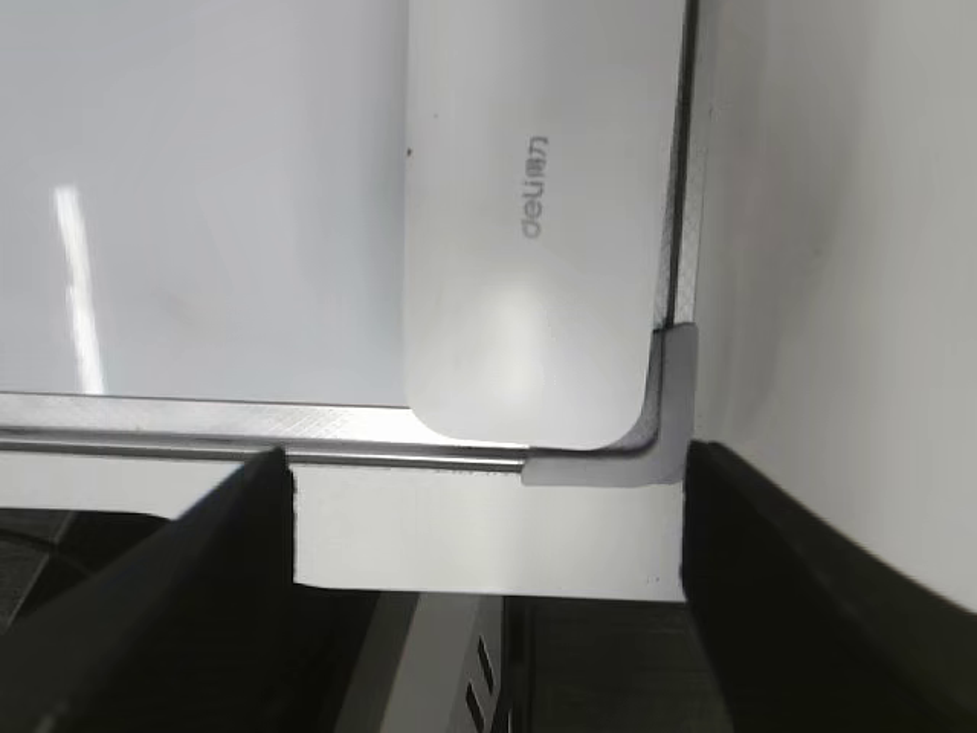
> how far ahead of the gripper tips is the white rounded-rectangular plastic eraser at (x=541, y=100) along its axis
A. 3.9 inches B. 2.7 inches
A. 3.9 inches
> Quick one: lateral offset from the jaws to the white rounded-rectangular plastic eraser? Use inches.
0.6 inches to the right
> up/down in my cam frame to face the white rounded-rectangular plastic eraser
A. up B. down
A. up
